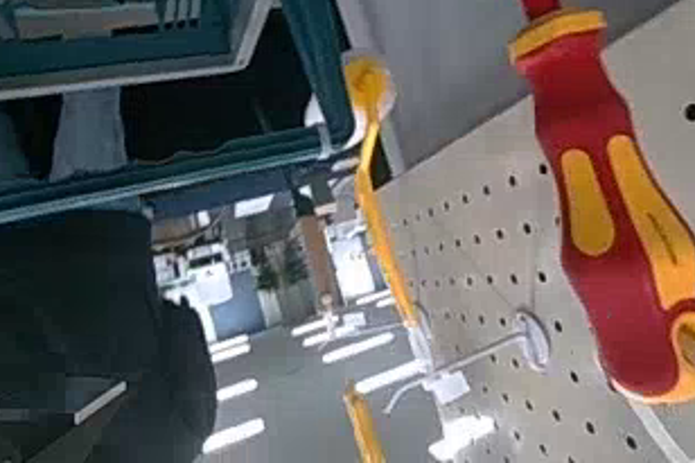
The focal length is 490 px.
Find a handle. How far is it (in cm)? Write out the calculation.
Location: (630, 245)
Endpoints: (537, 22), (687, 398)
Apparent size = sqrt((687 - 537)^2 + (398 - 22)^2) = 405 px
Actual size: about 9.7 cm
Depth = focal length * actual size / apparent size = 490 * 9.7 / 405 = 11.7 cm
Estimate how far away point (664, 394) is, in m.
0.112
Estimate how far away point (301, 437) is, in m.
4.058
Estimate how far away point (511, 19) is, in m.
0.306
